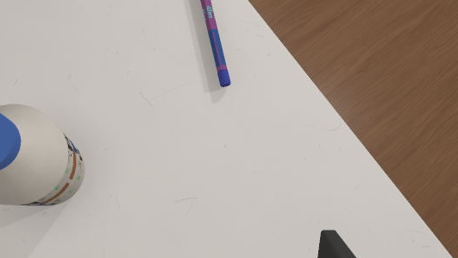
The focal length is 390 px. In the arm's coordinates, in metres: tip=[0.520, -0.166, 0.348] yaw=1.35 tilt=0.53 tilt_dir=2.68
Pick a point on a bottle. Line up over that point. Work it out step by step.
Bottle: pixel (16, 156)
Going straight down, the gripper lands at: (134, 221)
Error right in the picture: about -0.065 m
Error up in the picture: about 0.039 m
Picture right, in the arm's axes = (cos(yaw), sin(yaw)) = (cos(1.35), sin(1.35)) = (0.219, 0.976)
Picture up, in the arm's axes = (-sin(yaw), cos(yaw)) = (-0.976, 0.219)
Move = error right * picture right + error up * picture up = -0.065 * (0.219, 0.976) + 0.039 * (-0.976, 0.219) = (-0.052, -0.055) m
Goal = tip + move = (0.520, -0.166) + (-0.052, -0.055) = (0.468, -0.221) m
Distance to move = sqrt((-0.052)^2 + (-0.055)^2) = 0.076 m
Lined up before moving (within 0.02 m)? 0.076 >= 0.02, so no
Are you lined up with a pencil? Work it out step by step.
Pencil: pixel (212, 28)
Going straight down, the gripper lands at: (134, 221)
Error right in the picture: about 0.070 m
Error up in the picture: about 0.186 m
Picture right, in the arm's axes = (cos(yaw), sin(yaw)) = (cos(1.35), sin(1.35)) = (0.219, 0.976)
Picture up, in the arm's axes = (-sin(yaw), cos(yaw)) = (-0.976, 0.219)
Move = error right * picture right + error up * picture up = 0.070 * (0.219, 0.976) + 0.186 * (-0.976, 0.219) = (-0.166, 0.109) m
Goal = tip + move = (0.520, -0.166) + (-0.166, 0.109) = (0.354, -0.057) m
Distance to move = sqrt((-0.166)^2 + 0.109^2) = 0.199 m
Lined up (within 0.02 m)? 0.199 >= 0.02, so no
